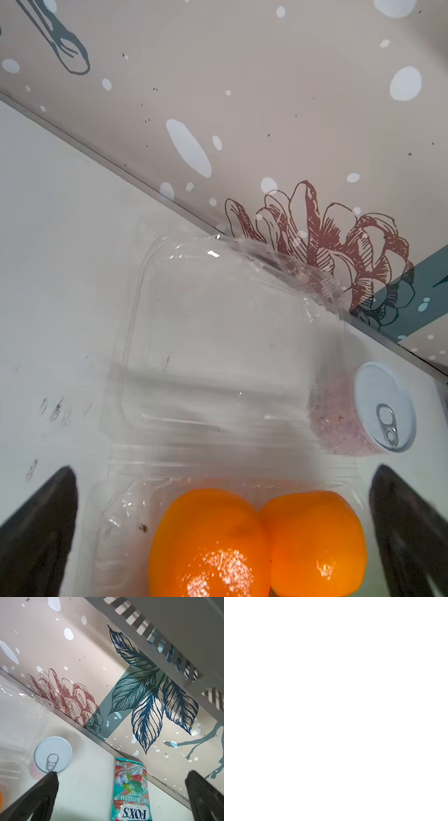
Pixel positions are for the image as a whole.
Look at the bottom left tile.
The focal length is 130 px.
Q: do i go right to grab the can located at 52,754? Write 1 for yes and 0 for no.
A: 0
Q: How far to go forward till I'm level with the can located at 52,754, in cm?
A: 13.6 cm
